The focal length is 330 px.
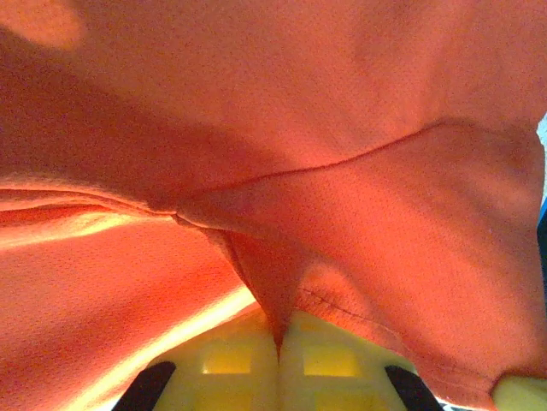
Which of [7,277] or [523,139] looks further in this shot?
[523,139]

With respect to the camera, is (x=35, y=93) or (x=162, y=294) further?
(x=162, y=294)

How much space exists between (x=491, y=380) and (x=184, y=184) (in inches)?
6.08

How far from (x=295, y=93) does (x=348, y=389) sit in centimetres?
8.5

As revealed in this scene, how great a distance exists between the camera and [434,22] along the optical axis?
0.121 meters

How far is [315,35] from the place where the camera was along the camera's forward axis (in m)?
0.104

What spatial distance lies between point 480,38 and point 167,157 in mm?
134

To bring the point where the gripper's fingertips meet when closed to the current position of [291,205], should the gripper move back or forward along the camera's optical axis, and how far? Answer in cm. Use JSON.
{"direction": "forward", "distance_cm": 2.2}

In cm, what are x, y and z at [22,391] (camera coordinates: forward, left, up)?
(10.2, 7.7, -5.8)

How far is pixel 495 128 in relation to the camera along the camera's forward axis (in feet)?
0.500

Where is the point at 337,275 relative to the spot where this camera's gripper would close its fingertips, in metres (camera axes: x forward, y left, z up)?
(0.019, -0.020, 0.011)

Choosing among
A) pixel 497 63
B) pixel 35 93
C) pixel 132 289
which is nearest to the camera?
pixel 35 93

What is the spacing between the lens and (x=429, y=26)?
0.120 meters

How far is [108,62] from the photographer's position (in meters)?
0.087

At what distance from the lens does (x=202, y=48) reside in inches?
3.69

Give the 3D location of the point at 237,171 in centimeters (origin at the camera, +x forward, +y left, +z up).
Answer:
(11.0, 1.2, 1.1)

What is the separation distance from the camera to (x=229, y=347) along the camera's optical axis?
0.070 m

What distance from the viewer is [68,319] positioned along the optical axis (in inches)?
4.18

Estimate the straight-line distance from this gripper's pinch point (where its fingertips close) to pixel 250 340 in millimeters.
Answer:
23

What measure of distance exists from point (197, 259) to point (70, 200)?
0.153 ft

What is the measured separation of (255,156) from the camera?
111 millimetres

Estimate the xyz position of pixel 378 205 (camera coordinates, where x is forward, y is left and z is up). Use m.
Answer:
(0.128, -0.040, 0.000)

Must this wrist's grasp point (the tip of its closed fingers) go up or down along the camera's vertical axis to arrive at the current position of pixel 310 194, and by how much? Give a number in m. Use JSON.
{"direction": "up", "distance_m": 0.038}

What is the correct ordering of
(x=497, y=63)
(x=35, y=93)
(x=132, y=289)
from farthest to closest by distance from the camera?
(x=497, y=63) > (x=132, y=289) > (x=35, y=93)

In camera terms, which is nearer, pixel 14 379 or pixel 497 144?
pixel 14 379

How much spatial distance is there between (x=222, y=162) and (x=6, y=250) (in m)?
0.065

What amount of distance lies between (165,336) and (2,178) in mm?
71
